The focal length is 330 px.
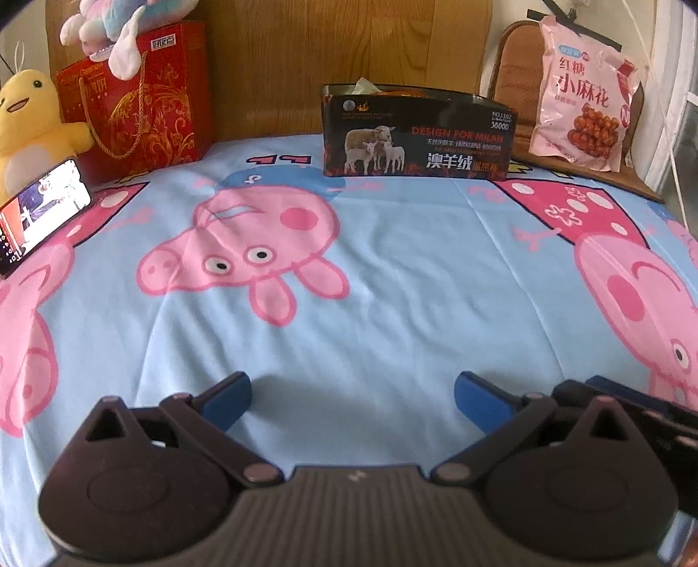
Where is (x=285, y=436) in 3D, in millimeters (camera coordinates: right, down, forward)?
(-31, 59, 130)

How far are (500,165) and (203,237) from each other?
0.965 feet

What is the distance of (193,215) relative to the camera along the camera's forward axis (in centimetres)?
24.6

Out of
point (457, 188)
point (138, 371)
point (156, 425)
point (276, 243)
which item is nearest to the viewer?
point (156, 425)

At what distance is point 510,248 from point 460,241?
40mm

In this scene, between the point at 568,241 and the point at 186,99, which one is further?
the point at 186,99

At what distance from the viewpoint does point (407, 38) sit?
345mm

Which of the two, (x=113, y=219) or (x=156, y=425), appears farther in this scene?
(x=113, y=219)

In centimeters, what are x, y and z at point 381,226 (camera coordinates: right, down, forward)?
(1.8, -5.4, 23.5)

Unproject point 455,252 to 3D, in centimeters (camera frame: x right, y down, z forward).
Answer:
(6.8, -3.3, 21.7)

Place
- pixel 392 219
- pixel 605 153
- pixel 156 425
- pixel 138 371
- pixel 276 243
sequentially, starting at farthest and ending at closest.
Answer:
1. pixel 605 153
2. pixel 392 219
3. pixel 276 243
4. pixel 138 371
5. pixel 156 425

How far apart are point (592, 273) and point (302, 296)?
0.717 feet

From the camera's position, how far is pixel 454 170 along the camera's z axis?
0.990 ft

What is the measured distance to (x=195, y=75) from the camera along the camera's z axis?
299mm

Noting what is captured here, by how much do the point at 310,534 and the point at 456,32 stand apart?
1.751 feet

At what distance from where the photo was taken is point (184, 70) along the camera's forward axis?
10.59 inches

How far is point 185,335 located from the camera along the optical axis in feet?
0.527

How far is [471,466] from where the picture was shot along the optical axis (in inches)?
2.30

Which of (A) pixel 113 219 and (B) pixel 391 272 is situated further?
(A) pixel 113 219

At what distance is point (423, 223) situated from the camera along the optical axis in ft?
0.786

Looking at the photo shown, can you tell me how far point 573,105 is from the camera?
0.325 meters

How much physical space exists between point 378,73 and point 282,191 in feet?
0.919

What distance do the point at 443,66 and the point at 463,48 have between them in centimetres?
4.5
